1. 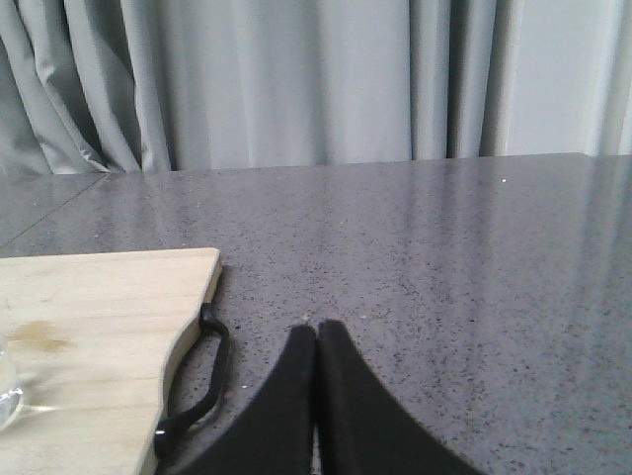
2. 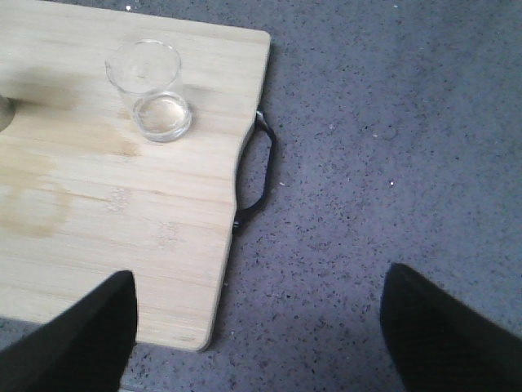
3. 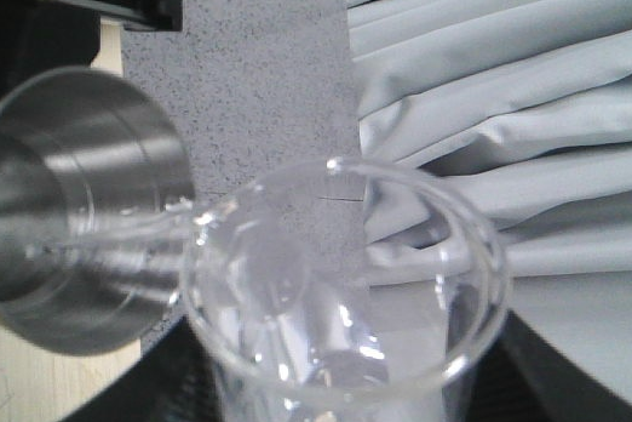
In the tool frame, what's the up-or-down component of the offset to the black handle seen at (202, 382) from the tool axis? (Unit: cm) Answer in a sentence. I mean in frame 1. The vertical component of the black handle seen at (202, 382)'s offset from the gripper axis, in the wrist image, is 9.8 cm down.
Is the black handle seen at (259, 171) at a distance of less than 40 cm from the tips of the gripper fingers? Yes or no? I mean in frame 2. yes
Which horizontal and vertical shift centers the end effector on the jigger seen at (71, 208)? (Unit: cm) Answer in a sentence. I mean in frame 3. The horizontal and vertical correction to target the jigger seen at (71, 208) is 5.5 cm to the left and 2.2 cm up.
